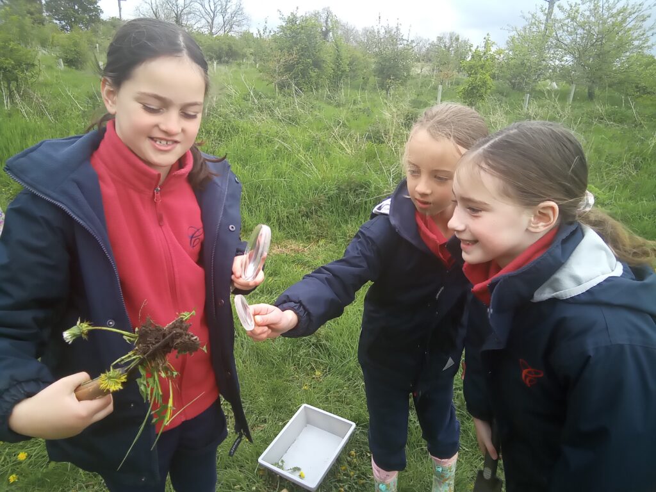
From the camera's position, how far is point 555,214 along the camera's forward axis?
1329 millimetres

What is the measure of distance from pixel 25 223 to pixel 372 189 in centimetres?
444

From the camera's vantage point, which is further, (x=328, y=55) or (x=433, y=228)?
(x=328, y=55)

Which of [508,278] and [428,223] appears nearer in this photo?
[508,278]

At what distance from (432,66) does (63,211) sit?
52.0 ft

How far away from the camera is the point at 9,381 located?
1108 millimetres

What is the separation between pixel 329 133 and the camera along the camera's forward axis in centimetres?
757

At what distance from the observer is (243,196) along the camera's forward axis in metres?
5.39

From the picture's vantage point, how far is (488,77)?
7.66 m

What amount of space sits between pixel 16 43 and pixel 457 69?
11532mm

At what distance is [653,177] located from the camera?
670 centimetres

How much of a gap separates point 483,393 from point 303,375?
5.47ft

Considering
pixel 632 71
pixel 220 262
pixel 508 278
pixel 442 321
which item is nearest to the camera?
pixel 508 278

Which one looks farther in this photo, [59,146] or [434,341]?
[434,341]

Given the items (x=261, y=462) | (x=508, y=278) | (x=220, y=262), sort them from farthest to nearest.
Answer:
(x=261, y=462) > (x=220, y=262) > (x=508, y=278)

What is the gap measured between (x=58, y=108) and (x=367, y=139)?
579 cm

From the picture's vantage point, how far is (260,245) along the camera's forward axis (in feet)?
5.21

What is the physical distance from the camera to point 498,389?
5.17ft

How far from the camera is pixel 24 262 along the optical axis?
3.87ft

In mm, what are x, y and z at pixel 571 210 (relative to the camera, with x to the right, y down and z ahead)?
(807, -118, 1380)

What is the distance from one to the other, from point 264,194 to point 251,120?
9.96 ft

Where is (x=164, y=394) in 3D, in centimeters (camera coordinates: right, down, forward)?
(-63, 58, 162)

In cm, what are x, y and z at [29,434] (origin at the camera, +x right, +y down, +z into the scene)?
(-81, 51, 113)
